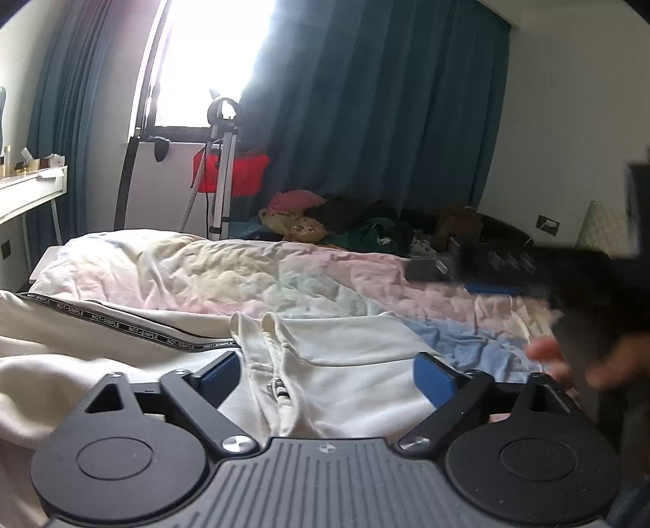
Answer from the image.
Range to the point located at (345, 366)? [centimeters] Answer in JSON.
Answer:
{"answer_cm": 38}
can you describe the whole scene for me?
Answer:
a cream-white garment with a zip and a dark patterned trim lies on a bed with a pastel quilted cover, with a gripper at the bottom of the view. behind the bed there's a pile of clothes, something red and a bright window with blue curtains. on the right, a hand is near a blurry black device.
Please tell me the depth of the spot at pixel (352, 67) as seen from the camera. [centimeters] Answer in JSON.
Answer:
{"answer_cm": 154}
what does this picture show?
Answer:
a black and grey gripper in front of a bed with a cream-white garment laid out on it, in a room with blue curtains.
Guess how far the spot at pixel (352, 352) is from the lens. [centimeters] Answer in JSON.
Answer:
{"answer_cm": 40}
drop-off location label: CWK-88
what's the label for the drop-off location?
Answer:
CWK-88
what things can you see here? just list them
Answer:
cream-white garment, bed, pastel quilt, blue curtains, window, clothes pile, white desk, hand, black device, gripper
